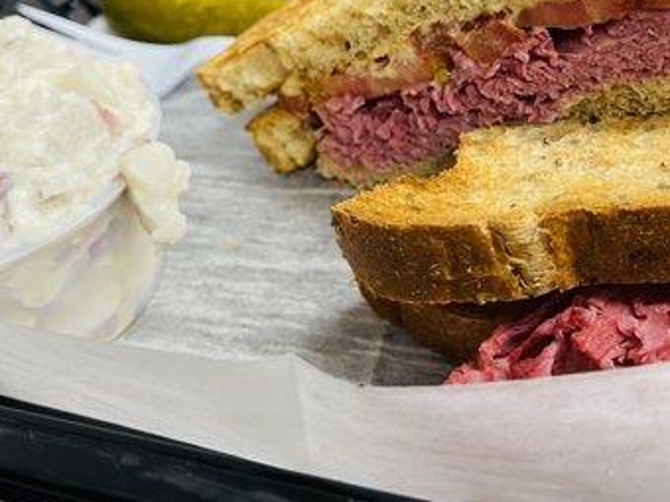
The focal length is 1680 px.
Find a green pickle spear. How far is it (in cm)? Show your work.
Position in the image: (184, 12)
Opposite edges: (105, 14), (284, 2)
Size in the image = sqrt((284 - 105)**2 + (14 - 2)**2) = 179 px
Physical size ~ 5.1 cm
Depth = focal length * physical size / size in the image = 1680 * 5.1 / 179 = 47.9 cm
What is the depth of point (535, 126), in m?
0.384
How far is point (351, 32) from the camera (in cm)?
39.9
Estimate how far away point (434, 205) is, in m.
0.356
